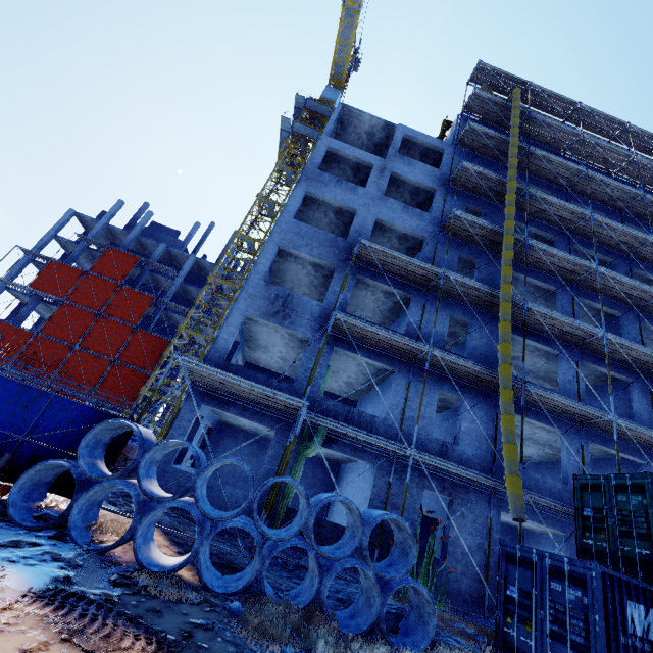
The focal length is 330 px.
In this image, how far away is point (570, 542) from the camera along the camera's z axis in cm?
1247

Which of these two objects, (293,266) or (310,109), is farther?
(310,109)

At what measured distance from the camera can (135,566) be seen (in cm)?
600

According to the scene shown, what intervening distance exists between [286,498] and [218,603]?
5.73 meters

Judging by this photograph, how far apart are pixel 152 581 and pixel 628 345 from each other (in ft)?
65.2

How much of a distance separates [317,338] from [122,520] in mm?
8691

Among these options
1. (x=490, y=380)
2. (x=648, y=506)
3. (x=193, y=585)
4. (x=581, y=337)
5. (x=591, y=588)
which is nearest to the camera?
(x=193, y=585)

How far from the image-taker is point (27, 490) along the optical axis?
257 inches

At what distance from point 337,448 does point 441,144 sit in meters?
20.3

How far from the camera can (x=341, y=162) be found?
20453 mm

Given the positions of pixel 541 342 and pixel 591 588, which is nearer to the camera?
pixel 591 588

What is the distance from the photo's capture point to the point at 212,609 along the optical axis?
532 centimetres

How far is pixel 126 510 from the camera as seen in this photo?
905 centimetres

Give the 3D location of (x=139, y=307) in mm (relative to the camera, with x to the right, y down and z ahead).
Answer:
(-20375, -2054, 35531)

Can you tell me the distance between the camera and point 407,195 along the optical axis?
21031 mm

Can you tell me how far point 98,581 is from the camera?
17.1 feet

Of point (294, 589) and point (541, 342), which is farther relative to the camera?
point (541, 342)

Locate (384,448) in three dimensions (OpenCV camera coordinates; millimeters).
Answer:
(2099, 4440, 11891)

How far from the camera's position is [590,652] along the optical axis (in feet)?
21.2

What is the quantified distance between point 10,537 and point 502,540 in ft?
36.0

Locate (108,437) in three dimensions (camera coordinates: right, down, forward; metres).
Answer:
(-5.08, 2.58, 7.61)

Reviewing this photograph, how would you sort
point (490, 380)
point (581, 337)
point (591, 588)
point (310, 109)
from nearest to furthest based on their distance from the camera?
point (591, 588) < point (490, 380) < point (581, 337) < point (310, 109)

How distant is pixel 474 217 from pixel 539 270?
5079mm
